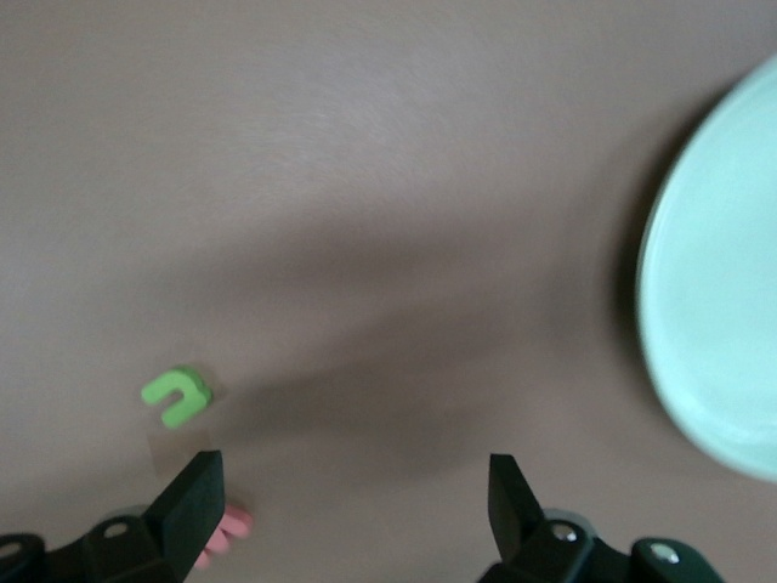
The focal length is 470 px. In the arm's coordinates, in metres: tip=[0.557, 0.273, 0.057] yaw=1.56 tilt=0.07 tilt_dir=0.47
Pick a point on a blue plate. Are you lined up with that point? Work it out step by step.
Blue plate: at (708, 261)
Spot straight below the gripper: (363, 394)
Gap right in the image ≈ 0.160 m
Gap up in the image ≈ 0.063 m
Image right, in the arm's axes = (cos(yaw), sin(yaw)) = (cos(1.56), sin(1.56)) = (0.011, 1.000)
Image up, in the arm's axes = (-sin(yaw), cos(yaw)) = (-1.000, 0.011)
Move = gap right × image right + gap up × image up = 0.160 × (0.011, 1.000) + 0.063 × (-1.000, 0.011) = (-0.061, 0.161) m
Goal = tip + move = (0.557, 0.273) + (-0.061, 0.161) = (0.496, 0.434) m
Distance to move = √((-0.061)² + 0.161²) = 0.172 m
Lined up (within 0.02 m)? 0.172 ≥ 0.02, so no
